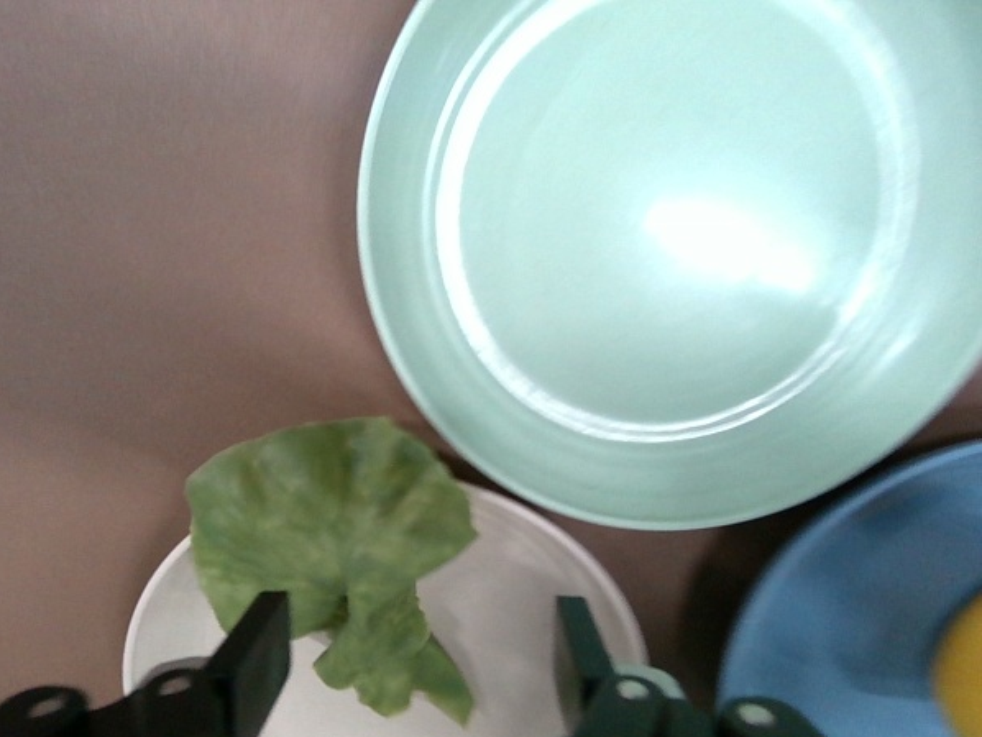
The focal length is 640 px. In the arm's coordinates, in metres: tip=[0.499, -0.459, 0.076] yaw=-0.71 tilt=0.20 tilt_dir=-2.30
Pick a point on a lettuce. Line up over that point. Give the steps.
Lettuce: at (330, 512)
Going straight down, the gripper lands at: (429, 556)
Error right in the image ≈ -0.031 m
Error up in the image ≈ 0.017 m
Image right, in the arm's axes = (cos(yaw), sin(yaw)) = (cos(-0.71), sin(-0.71)) = (0.758, -0.652)
Image up, in the arm's axes = (-sin(yaw), cos(yaw)) = (0.652, 0.758)
Move = error right · image right + error up · image up = -0.031 · (0.758, -0.652) + 0.017 · (0.652, 0.758) = (-0.012, 0.033) m
Goal = tip + move = (0.499, -0.459) + (-0.012, 0.033) = (0.487, -0.426) m
Length of the move = √((-0.012)² + 0.033²) = 0.035 m
Lined up before the move (within 0.02 m)? 0.035 ≥ 0.02, so no
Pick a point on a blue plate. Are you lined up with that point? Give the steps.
Blue plate: at (838, 632)
Going straight down, the gripper lands at: (429, 556)
Error right in the image ≈ 0.160 m
Error up in the image ≈ -0.059 m
Image right, in the arm's axes = (cos(yaw), sin(yaw)) = (cos(-0.71), sin(-0.71)) = (0.758, -0.652)
Image up, in the arm's axes = (-sin(yaw), cos(yaw)) = (0.652, 0.758)
Move = error right · image right + error up · image up = 0.160 · (0.758, -0.652) + (-0.059) · (0.652, 0.758) = (0.083, -0.149) m
Goal = tip + move = (0.499, -0.459) + (0.083, -0.149) = (0.582, -0.608) m
Length of the move = √(0.083² + (-0.149)²) = 0.171 m
Lined up (within 0.02 m)? 0.171 ≥ 0.02, so no
